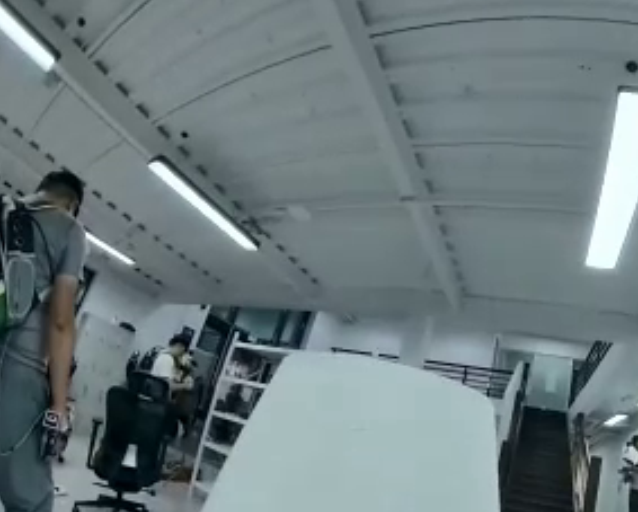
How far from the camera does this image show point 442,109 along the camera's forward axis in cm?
195.2

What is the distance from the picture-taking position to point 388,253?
345.7cm

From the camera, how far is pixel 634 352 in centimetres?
269.1

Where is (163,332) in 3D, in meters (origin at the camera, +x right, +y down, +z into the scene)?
(-2.583, 1.104, 5.733)

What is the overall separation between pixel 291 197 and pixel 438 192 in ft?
4.377

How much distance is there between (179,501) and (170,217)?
10.127ft

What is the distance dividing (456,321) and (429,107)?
7.463 ft

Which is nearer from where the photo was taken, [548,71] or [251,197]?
[548,71]

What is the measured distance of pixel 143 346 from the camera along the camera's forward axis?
17.866ft

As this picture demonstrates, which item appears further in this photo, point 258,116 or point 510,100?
point 258,116

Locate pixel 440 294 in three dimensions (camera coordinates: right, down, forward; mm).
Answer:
(1319, 382, 3645)

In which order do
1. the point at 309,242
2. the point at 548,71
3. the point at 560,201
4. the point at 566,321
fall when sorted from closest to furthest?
1. the point at 548,71
2. the point at 560,201
3. the point at 566,321
4. the point at 309,242

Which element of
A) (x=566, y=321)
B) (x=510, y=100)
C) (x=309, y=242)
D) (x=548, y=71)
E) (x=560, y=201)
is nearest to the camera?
(x=548, y=71)

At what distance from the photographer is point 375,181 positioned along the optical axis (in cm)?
270.0

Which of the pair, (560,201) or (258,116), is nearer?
(560,201)

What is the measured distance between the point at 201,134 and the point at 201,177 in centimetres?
56.5

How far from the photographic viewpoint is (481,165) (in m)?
2.124

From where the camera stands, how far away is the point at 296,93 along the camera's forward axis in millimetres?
2310

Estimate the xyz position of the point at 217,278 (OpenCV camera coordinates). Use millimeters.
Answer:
(-1527, 297, 5490)

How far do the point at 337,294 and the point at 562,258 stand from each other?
2.723 meters

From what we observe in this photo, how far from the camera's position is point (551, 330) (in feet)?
9.137

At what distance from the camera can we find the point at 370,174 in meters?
2.665

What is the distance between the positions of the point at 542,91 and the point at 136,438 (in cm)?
331.4
